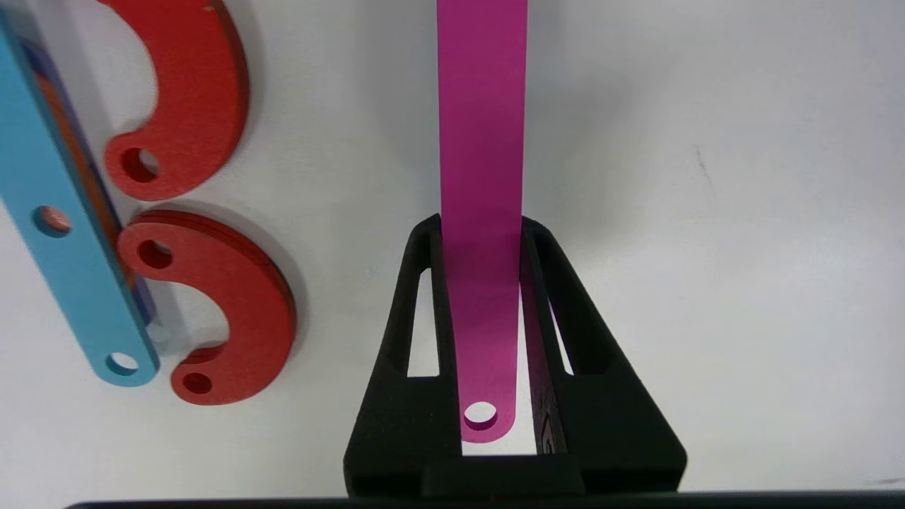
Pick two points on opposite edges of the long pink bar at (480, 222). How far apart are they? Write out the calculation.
Physical size ≈ 2.0 cm
Endpoints: (441, 222), (521, 222)
Size in pixels = 521 - 441 = 80 px
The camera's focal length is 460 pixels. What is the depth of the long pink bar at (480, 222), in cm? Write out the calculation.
Depth = focal length × physical size / size in pixels = 460 × 2.0 / 80 = 11.5 cm
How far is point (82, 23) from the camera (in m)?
0.114
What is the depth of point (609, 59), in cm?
12.2
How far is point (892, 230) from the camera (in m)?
0.146
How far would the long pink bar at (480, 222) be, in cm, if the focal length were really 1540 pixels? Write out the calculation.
Depth = focal length × physical size / size in pixels = 1540 × 2.0 / 80 = 38.5 cm
